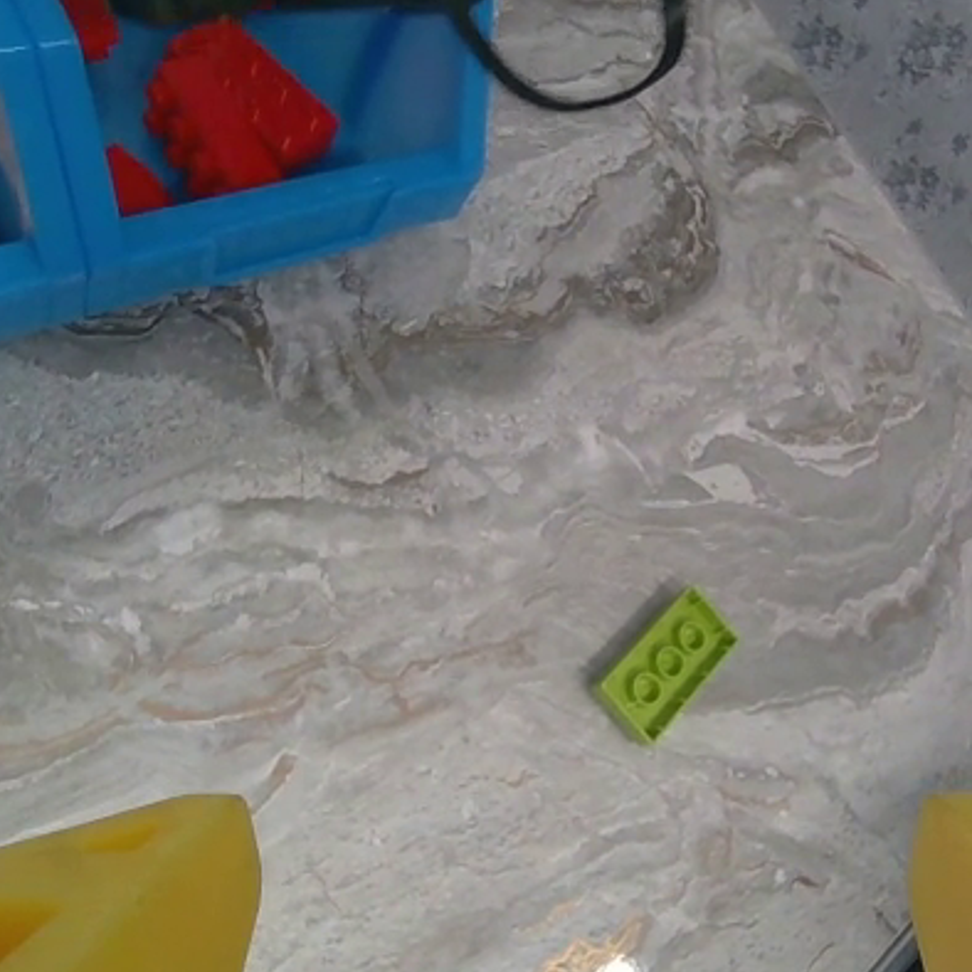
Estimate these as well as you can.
If the red lego @ (139, 188) were shoved to the right across the picture, would it head toward the middle or the edge?
Answer:
the middle
Which direction, as seen by the camera, would carry the lime green lego @ (674, 657) toward the red lego @ (139, 188) rather than away from it: right or left?
Answer:
left
Compared with the left side of the image, does the right side show more or less of the lime green lego @ (674, 657)?
Answer:
more
